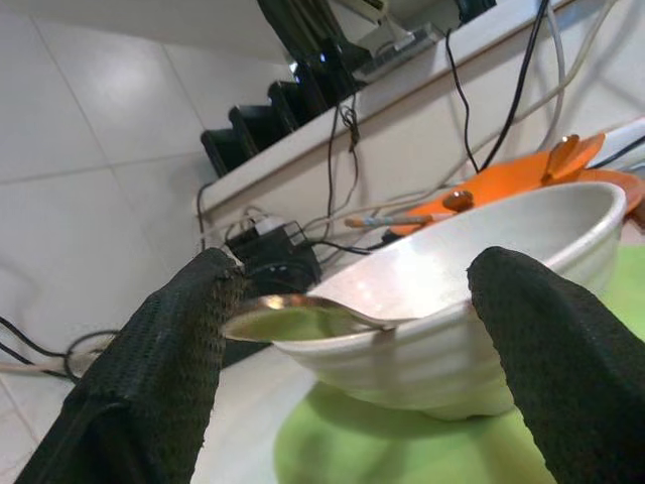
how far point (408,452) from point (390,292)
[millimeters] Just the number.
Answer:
119
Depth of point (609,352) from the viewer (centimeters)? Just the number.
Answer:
6.1
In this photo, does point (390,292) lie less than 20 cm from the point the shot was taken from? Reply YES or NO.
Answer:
NO.
